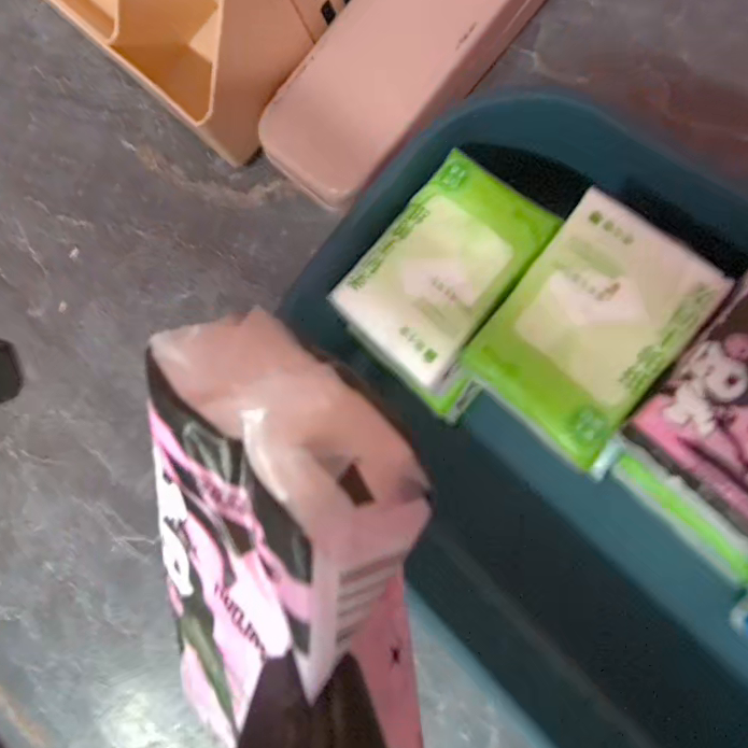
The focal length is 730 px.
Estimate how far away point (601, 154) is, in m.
0.263
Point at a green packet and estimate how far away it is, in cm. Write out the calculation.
Pixel: (615, 298)
Endpoints: (523, 420), (661, 233)
Size in the image = √((661 − 523)² + (420 − 233)²) = 232 px
Actual size ≈ 7.3 cm
Depth = focal length × actual size ÷ size in the image = 730 × 7.3 ÷ 232 = 23.0 cm
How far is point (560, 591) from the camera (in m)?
0.267
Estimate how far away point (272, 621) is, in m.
0.091
